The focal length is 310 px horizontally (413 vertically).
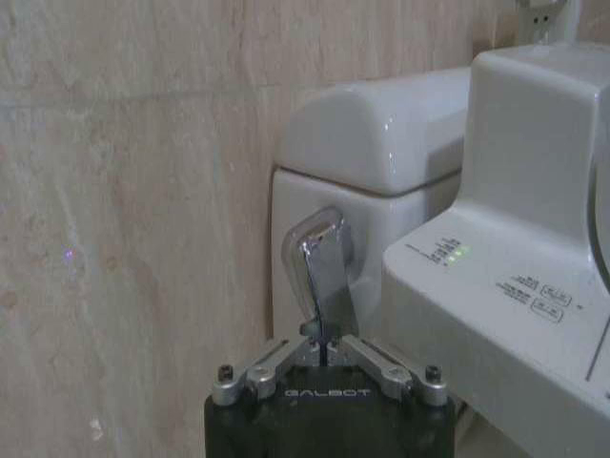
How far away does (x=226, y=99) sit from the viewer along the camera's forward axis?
29.4 centimetres

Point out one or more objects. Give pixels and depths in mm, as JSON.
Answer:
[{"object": "chrome flush lever", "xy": [324, 271], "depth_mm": 203}]

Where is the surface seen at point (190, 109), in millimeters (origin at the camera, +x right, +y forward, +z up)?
(-104, 272, 82)

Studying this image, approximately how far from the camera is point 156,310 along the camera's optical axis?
0.268 meters

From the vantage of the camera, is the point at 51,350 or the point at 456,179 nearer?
the point at 51,350

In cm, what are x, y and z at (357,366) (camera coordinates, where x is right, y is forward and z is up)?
(2.4, 15.1, -4.9)

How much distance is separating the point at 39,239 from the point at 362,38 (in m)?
0.383

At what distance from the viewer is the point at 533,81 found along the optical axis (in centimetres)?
16.8

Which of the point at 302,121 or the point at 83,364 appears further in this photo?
the point at 302,121

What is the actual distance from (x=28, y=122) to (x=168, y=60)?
10.1 centimetres

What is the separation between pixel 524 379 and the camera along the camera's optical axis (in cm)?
12.9

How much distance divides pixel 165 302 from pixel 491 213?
26.2 centimetres

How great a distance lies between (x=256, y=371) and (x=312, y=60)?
0.298m

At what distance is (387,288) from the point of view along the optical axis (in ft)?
0.575

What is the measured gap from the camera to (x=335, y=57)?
385 mm

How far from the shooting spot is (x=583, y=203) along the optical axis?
6.53 inches

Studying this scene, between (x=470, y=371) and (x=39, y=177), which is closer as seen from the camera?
(x=470, y=371)

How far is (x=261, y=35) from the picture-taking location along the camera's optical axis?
0.312 metres
